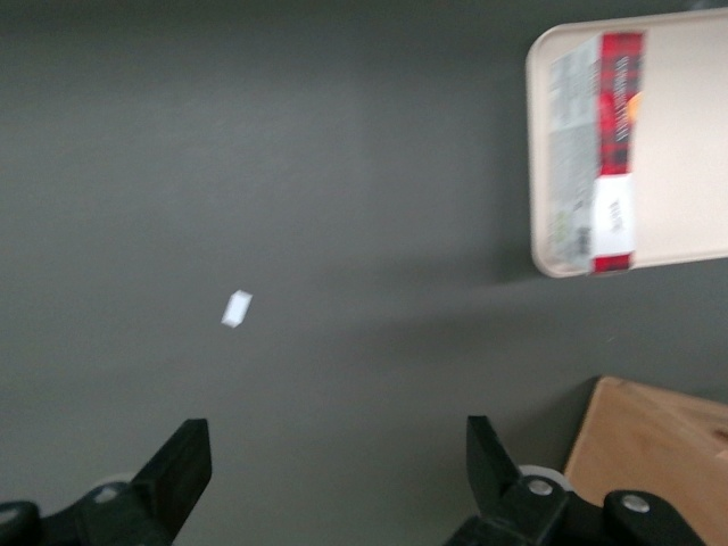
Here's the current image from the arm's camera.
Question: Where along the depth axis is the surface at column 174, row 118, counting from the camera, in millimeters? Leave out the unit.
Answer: 455

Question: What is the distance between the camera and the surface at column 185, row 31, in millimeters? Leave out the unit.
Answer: 440

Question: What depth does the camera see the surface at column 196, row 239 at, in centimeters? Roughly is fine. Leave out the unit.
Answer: 48

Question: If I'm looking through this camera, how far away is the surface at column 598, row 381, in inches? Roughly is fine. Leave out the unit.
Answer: 21

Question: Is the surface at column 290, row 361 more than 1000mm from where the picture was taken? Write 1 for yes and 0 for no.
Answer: 0

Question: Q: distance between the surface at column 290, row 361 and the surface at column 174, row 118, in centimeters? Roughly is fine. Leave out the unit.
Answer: 29

